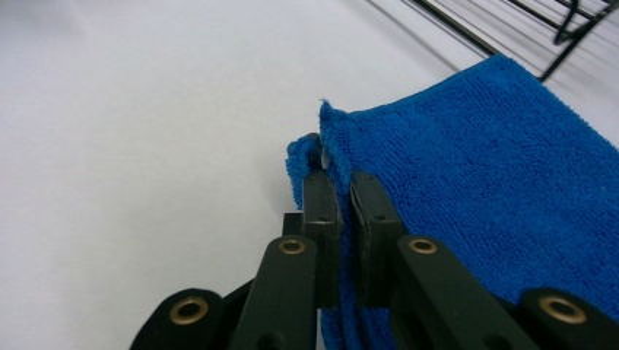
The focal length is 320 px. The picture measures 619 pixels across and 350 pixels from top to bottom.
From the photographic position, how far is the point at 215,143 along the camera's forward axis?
16.0 cm

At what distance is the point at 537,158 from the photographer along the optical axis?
0.137 m

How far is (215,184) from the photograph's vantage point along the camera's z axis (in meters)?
0.149

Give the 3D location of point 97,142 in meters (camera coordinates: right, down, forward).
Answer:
(-0.109, -0.017, 0.162)

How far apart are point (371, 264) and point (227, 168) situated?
0.316 feet

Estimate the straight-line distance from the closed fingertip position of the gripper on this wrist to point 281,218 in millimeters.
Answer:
37

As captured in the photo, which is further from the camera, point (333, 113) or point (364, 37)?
point (364, 37)

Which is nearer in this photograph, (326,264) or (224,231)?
(326,264)

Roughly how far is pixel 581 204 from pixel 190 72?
0.200 meters

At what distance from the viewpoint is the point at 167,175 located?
151 millimetres

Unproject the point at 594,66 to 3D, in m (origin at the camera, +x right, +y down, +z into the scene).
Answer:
(0.167, -0.063, 0.184)

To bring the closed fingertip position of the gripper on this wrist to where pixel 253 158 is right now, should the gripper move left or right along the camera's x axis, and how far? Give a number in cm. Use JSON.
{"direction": "left", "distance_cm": 3.6}

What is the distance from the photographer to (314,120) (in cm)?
16.7

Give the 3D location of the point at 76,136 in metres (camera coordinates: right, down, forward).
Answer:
(-0.121, -0.020, 0.163)

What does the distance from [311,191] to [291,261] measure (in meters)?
0.028

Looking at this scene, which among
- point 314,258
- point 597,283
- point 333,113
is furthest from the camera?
point 333,113

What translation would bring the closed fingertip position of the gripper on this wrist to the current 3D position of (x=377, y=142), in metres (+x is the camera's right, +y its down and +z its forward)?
(0.023, -0.022, 0.037)

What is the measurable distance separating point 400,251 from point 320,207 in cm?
2.3

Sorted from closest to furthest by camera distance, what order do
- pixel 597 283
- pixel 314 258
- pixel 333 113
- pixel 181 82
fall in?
pixel 314 258, pixel 597 283, pixel 333 113, pixel 181 82

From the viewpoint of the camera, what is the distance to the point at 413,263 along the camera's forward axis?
0.213ft

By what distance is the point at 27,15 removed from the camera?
0.705 feet

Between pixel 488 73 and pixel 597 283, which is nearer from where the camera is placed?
pixel 597 283

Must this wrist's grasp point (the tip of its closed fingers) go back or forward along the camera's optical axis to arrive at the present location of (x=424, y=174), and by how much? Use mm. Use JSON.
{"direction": "forward", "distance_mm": 24}

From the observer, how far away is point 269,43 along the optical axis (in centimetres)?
19.8

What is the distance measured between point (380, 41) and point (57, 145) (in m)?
0.189

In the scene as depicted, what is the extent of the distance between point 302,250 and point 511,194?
103 mm

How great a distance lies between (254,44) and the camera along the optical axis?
0.647 ft
